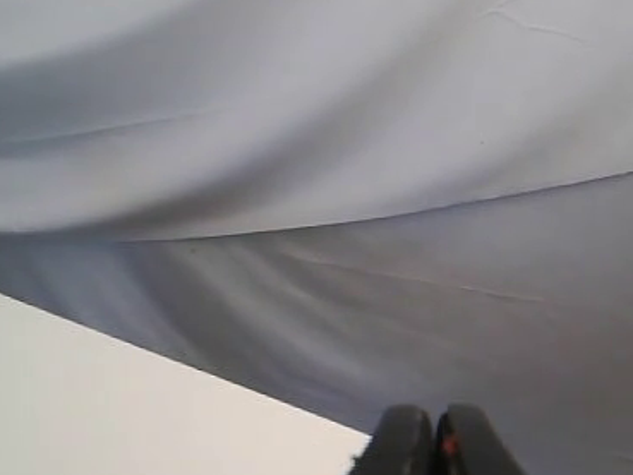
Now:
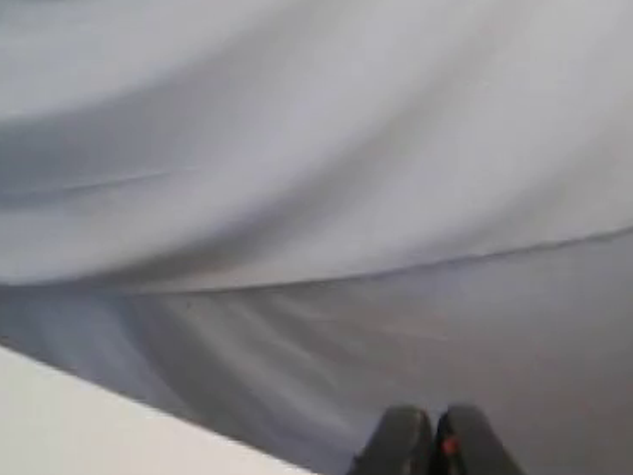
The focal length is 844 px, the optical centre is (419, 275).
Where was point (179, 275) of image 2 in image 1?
[183, 222]
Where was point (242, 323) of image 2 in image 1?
[248, 270]
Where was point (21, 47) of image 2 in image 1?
out of view
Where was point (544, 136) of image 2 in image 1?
[556, 73]
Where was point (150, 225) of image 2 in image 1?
[152, 171]
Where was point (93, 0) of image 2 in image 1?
out of view
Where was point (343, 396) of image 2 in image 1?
[351, 343]
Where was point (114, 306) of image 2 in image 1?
[118, 254]
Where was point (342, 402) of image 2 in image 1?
[350, 349]
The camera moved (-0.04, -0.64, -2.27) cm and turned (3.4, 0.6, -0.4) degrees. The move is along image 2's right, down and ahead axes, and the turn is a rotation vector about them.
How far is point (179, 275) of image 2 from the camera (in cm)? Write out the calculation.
Same point in image 1: (183, 222)
Lens distortion: small
Corrected for the turn = (183, 222) rotated by (-3.4, -0.6, 0.4) degrees = (174, 270)
Shift in x = 174 - 179 = -5 px, too small to triangulate
Depth ≈ 141.1 cm
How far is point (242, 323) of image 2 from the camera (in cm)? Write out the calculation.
Same point in image 1: (248, 270)
Lens distortion: small
Corrected for the turn = (248, 270) rotated by (-3.4, -0.6, 0.4) degrees = (238, 319)
Shift in x = 238 - 242 = -4 px, too small to triangulate
Depth ≈ 141.8 cm
